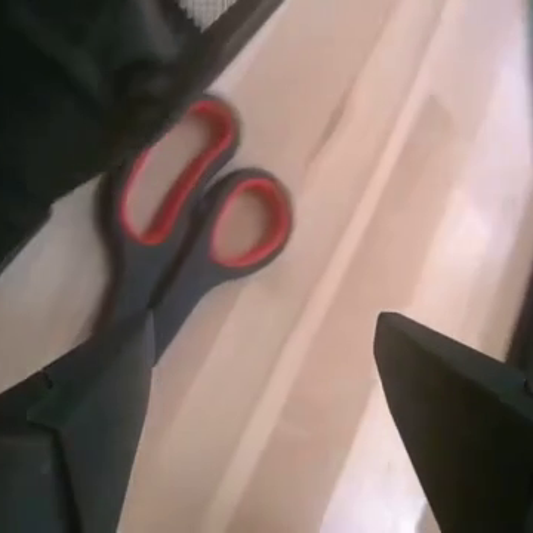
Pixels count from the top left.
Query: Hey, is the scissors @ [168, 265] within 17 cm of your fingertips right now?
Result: Yes
